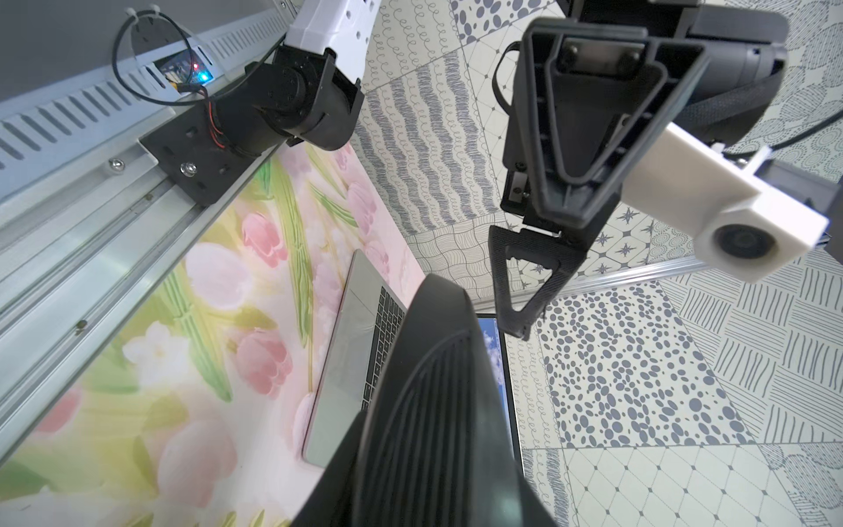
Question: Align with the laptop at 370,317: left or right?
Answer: Should be left.

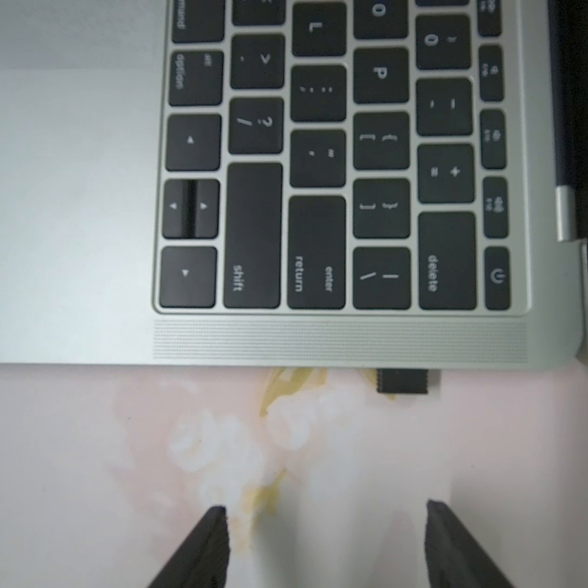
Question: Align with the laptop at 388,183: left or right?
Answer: Should be right.

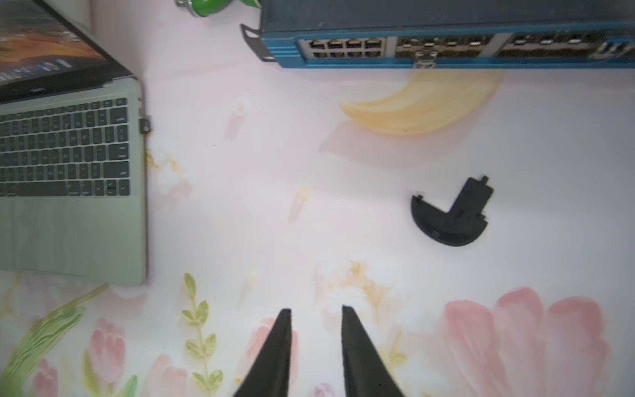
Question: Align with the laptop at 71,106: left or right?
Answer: Should be left.

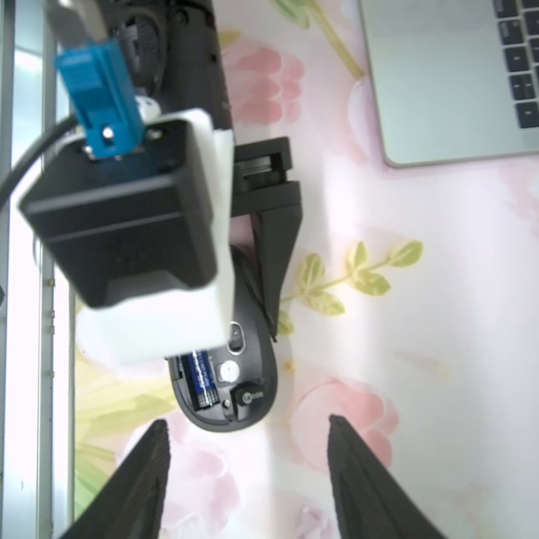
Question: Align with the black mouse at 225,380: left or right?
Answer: Should be left.

